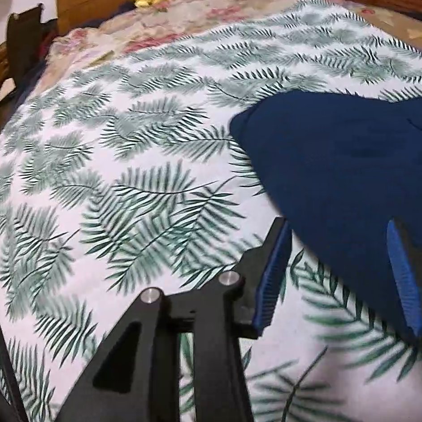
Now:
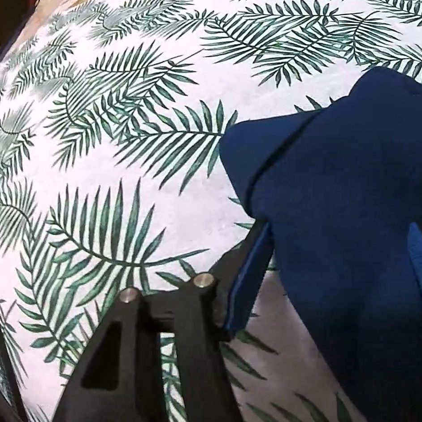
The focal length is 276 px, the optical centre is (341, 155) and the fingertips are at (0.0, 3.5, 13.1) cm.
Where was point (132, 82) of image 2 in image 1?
[166, 118]
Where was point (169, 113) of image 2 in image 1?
[194, 131]
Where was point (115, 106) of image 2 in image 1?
[157, 130]
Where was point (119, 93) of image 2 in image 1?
[157, 124]
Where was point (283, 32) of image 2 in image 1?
[256, 89]
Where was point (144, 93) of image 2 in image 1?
[175, 123]
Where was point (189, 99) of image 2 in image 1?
[204, 124]
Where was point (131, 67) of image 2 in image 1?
[162, 111]
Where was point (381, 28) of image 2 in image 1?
[315, 81]
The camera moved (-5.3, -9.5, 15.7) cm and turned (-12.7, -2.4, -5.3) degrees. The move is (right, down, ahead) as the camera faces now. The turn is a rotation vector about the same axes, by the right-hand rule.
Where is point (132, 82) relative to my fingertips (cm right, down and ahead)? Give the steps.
In image 1: (166, 118)
Lens distortion: too large to triangulate
Depth: about 20.3 cm
Right of the camera: about -20.2 cm
Down from the camera: about -7.0 cm
From the fingertips = (right, down, depth) - fingertips = (-20.2, -7.0, 20.3) - (0.0, 3.5, 13.1) = (-20.2, -10.5, 7.2) cm
If I closed now, would that point be between the fingertips? no
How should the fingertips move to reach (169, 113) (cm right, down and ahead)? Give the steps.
In image 1: (194, 131)
Lens distortion: large, but it has little effect on this depth
Corrected for the turn = (194, 131) rotated by (12.7, 2.4, 5.3) degrees = (207, 55)
Shift in y = 55 - 113 = -58 px
Pixels from centre = 55 - 155 = -100 px
Depth = (focal length * move down - pixels from centre * move ahead) / shift = (276 * (-9.5) - (-100) * 15.7) / (-58) = (-2622 - (-1570)) / (-58) = -1052 / (-58) = 18.1 cm
Right of the camera: about -13.3 cm
Down from the camera: about -3.3 cm
From the fingertips = (right, down, depth) - fingertips = (-13.3, -3.3, 18.1) - (0.0, 3.5, 13.1) = (-13.3, -6.8, 5.0) cm
If I closed now, would that point be between the fingertips? no
